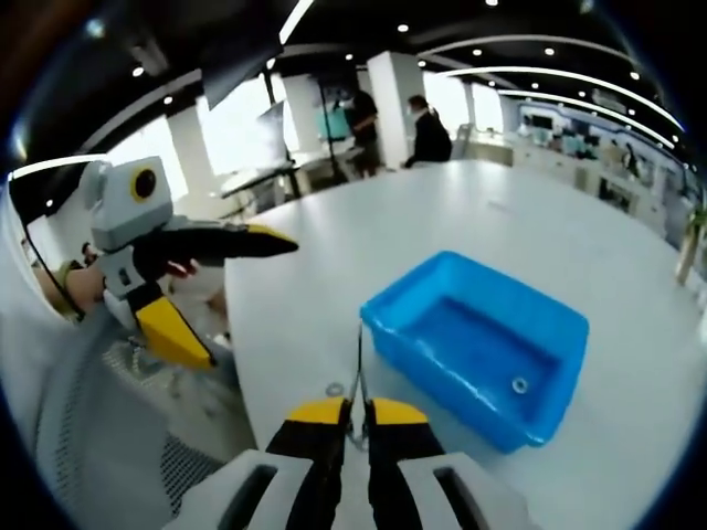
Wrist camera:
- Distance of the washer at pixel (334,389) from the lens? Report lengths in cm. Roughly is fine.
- ~19 centimetres
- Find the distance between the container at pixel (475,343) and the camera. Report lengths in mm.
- ~192 millimetres
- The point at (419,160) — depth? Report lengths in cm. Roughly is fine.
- ~162 centimetres
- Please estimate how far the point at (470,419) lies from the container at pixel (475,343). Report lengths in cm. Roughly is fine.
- ~8 centimetres
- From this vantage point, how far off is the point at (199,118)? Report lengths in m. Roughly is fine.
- ~2.40 metres
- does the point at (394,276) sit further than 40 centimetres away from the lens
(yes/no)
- No
